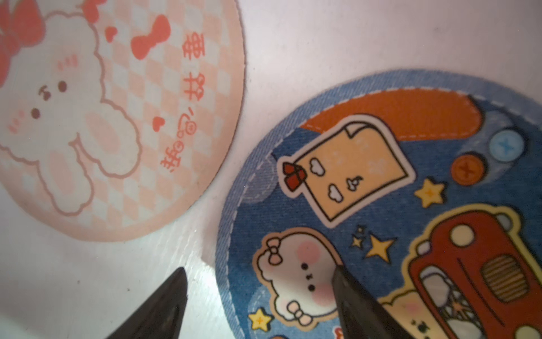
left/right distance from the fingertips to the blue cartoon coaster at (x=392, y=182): 6.0 cm right
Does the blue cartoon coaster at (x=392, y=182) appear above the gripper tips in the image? Yes
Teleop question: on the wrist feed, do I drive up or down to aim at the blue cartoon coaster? Up
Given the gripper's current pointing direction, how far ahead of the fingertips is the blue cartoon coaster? 1.5 cm
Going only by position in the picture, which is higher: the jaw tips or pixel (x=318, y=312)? The jaw tips
